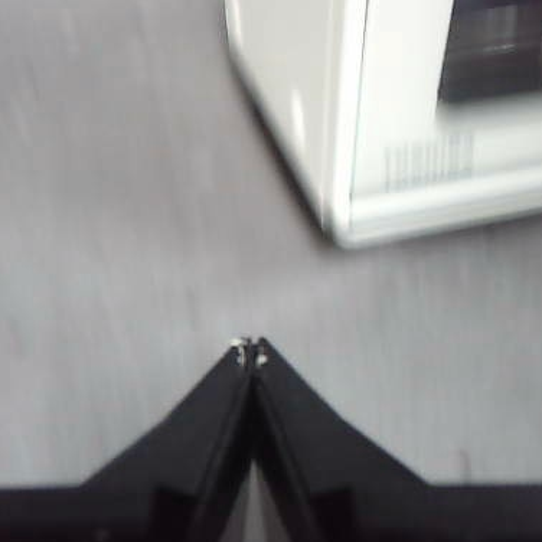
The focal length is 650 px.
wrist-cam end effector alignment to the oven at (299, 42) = Right by 1.9 centimeters, up by 4.8 centimeters
